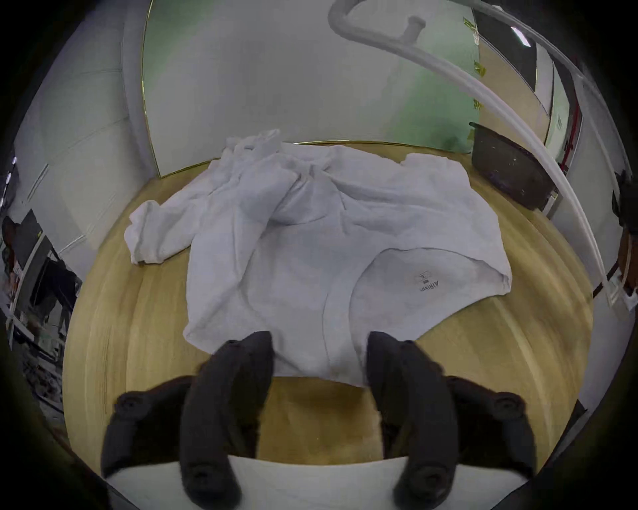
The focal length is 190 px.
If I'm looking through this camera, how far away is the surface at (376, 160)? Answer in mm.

approx. 285 mm

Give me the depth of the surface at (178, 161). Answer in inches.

approx. 13.7 in

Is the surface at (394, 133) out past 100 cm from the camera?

no

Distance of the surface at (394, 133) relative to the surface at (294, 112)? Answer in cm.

approx. 33.2 cm

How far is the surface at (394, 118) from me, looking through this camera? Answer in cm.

approx. 46.5 cm

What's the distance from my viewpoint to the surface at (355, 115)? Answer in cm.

approx. 43.2 cm

